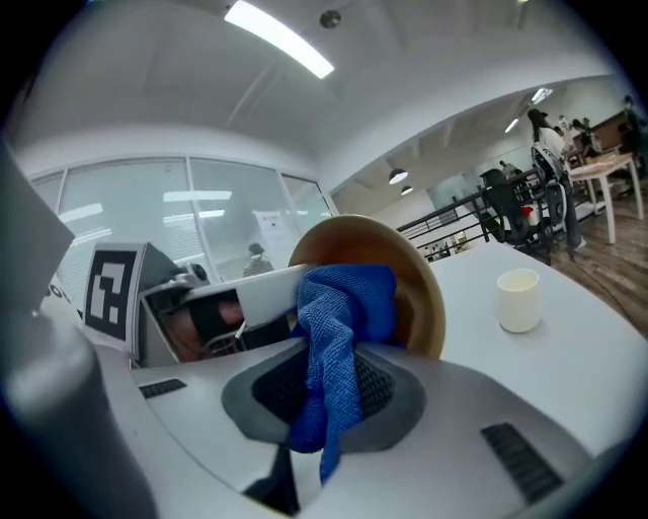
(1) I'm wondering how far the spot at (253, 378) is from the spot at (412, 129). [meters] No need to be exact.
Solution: 2.8 m
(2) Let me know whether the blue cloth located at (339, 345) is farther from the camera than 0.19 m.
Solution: nope
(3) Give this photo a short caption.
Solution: Gripper holding a cloth by a bowl
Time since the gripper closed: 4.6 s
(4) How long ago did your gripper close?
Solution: 4.6 s ago
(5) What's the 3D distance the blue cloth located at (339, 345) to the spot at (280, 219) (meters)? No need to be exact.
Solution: 1.6 m
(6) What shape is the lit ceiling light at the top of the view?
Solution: It is a long, narrow strip.
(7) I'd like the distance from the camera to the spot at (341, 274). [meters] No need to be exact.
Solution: 0.1 m
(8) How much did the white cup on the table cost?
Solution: I can't tell from the photo.
